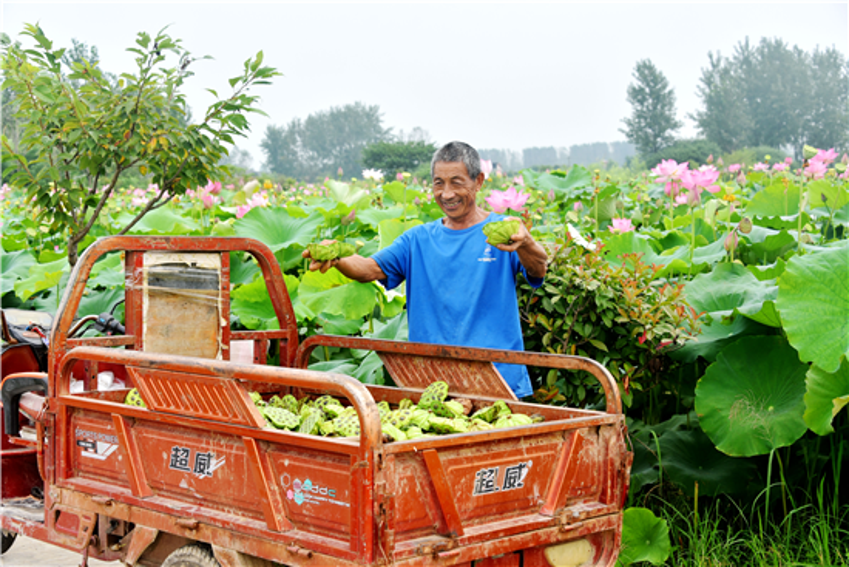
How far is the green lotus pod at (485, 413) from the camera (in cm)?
328.3
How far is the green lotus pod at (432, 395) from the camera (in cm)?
355.5
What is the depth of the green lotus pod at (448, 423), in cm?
296.5
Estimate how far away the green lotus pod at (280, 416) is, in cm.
297.9
